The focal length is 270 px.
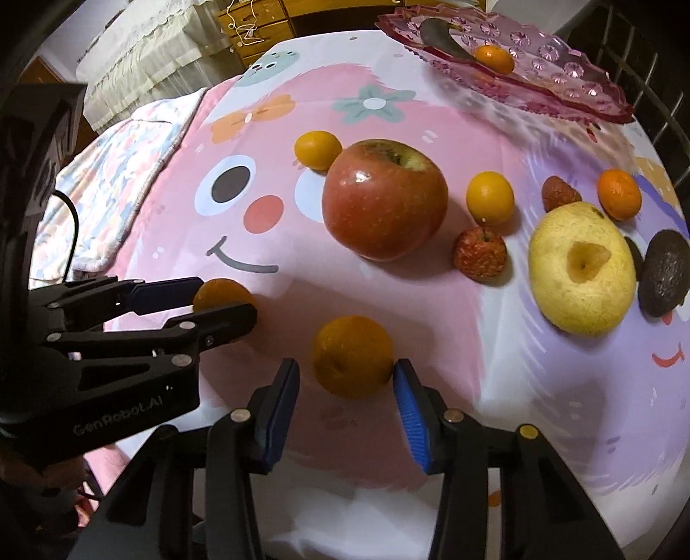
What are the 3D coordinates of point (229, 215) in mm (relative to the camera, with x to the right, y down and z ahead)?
(-93, -65, 189)

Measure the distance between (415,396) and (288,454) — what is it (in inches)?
3.77

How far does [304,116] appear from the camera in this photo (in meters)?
0.206

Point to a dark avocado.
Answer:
(664, 271)

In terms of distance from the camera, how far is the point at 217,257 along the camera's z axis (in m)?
0.181

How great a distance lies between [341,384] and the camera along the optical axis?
0.377 ft

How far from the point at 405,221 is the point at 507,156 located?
135mm

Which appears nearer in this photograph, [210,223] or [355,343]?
[355,343]

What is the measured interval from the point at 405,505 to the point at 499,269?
0.144 meters

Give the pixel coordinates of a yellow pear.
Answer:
[581,275]

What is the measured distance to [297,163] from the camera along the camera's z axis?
189mm

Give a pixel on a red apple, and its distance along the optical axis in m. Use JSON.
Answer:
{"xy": [383, 202], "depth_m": 0.107}

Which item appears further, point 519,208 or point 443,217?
point 519,208

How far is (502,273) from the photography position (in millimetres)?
139

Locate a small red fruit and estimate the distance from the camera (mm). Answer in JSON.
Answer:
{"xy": [479, 254], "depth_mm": 122}

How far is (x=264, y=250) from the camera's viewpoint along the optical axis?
173 millimetres

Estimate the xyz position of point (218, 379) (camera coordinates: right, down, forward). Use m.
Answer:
(-0.085, 0.055, 0.157)

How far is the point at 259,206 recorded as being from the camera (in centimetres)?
18.5

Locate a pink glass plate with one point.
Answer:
(560, 86)

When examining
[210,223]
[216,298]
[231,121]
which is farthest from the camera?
[231,121]

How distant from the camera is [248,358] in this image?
0.156m

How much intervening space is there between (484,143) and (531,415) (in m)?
0.198
